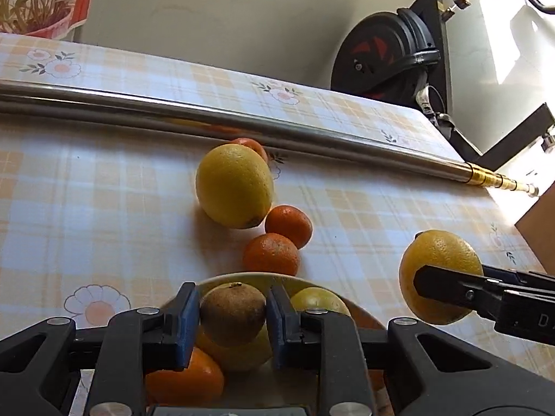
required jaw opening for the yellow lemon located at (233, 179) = 2 inches
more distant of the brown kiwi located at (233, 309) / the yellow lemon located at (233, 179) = The yellow lemon
